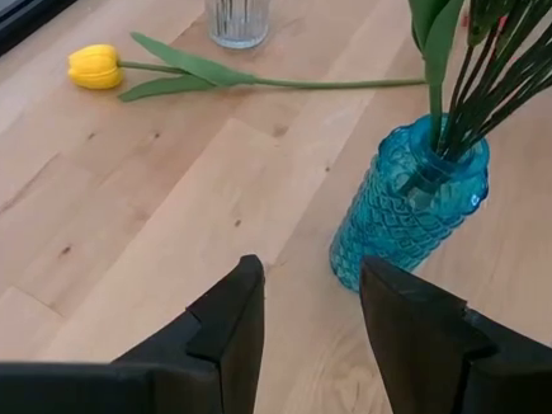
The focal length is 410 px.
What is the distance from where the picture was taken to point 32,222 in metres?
0.287

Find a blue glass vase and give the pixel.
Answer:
(405, 205)

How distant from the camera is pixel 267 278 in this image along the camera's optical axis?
0.924 ft

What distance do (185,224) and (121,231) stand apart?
0.045m

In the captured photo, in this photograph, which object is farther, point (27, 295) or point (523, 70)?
point (27, 295)

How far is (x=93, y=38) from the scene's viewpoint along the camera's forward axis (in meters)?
0.380

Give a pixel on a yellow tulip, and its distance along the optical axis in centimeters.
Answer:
(97, 66), 33.5 centimeters

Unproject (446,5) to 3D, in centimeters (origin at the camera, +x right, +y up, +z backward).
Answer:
(5.0, 5.9, -12.1)

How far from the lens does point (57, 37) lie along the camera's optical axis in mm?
377

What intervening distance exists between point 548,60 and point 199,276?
0.223 meters

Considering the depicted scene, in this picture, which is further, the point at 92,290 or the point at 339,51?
the point at 339,51

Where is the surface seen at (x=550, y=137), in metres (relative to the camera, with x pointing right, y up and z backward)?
(0.245, 0.062, -0.367)

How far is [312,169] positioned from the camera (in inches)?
12.96

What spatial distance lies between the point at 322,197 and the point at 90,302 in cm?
17.9

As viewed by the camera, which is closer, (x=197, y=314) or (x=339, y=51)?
(x=197, y=314)

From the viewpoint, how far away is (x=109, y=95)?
349 mm

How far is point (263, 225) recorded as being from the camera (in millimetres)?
301

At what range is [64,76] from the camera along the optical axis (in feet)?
1.164

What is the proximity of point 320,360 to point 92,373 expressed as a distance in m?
0.242
